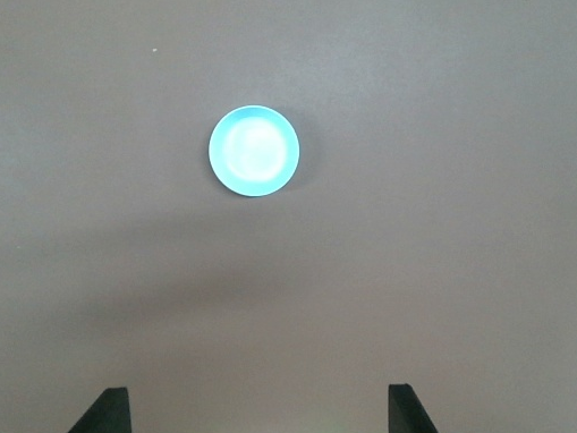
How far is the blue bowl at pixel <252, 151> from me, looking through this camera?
About 62.2 cm.
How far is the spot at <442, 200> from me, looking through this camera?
About 65.7 cm.
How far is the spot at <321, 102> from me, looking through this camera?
About 62.3 cm.
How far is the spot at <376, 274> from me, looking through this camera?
About 67.5 cm.
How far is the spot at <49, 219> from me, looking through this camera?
About 63.8 cm.
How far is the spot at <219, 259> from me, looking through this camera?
About 66.0 cm.
